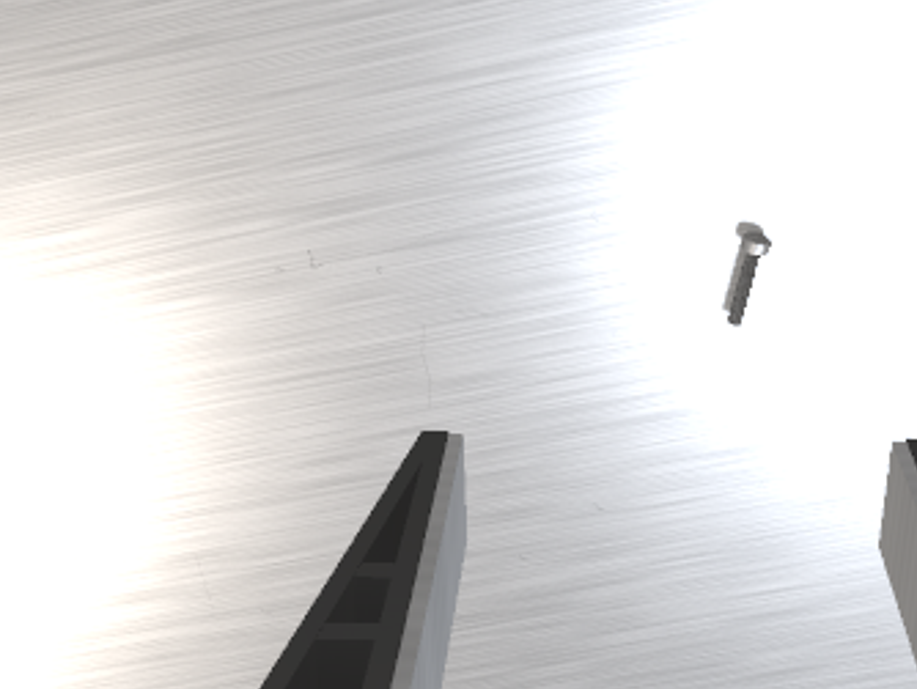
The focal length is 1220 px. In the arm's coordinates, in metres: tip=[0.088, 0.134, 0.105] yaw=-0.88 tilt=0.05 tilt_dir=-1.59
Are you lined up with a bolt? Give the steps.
Bolt: at (748, 273)
Where the gripper would land: (617, 95)
Offset right in the image ~ 0.025 m
Offset up in the image ~ -0.035 m
Image right, in the arm's axes = (cos(yaw), sin(yaw)) = (cos(-0.88), sin(-0.88)) = (0.637, -0.771)
Image up, in the arm's axes = (-sin(yaw), cos(yaw)) = (0.771, 0.637)
Move = offset right * image right + offset up * image up = 0.025 * (0.637, -0.771) + (-0.035) * (0.771, 0.637) = (-0.011, -0.042) m
Goal = tip + move = (0.088, 0.134) + (-0.011, -0.042) = (0.077, 0.092) m
Length of the move = sqrt((-0.011)**2 + (-0.042)**2) = 0.043 m
Lined up (within 0.02 m)? 0.043 >= 0.02, so no
